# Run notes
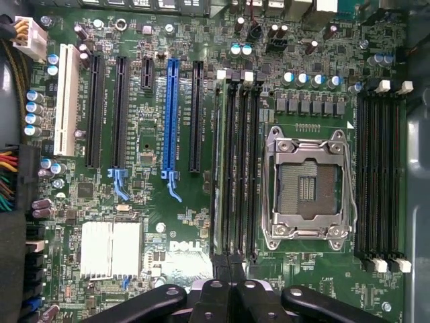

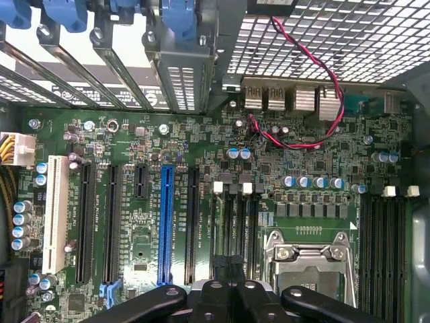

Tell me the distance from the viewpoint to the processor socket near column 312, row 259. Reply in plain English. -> Roughly 21.0 centimetres from the viewpoint.
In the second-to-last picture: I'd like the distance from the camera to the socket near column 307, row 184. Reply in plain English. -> Looks like 22.4 centimetres.
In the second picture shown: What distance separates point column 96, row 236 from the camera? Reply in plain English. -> The depth is 20.7 centimetres.
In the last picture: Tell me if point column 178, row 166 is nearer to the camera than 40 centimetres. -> Yes
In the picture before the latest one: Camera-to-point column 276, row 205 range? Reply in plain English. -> 22.1 centimetres, roughly.
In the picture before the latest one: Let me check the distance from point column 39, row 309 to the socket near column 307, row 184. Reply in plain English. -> 23.9 centimetres
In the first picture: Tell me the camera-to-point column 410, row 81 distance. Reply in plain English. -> Estimated at 23.3 centimetres.
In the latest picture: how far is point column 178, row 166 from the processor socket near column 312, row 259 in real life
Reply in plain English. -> Best guess: 13.1 centimetres.
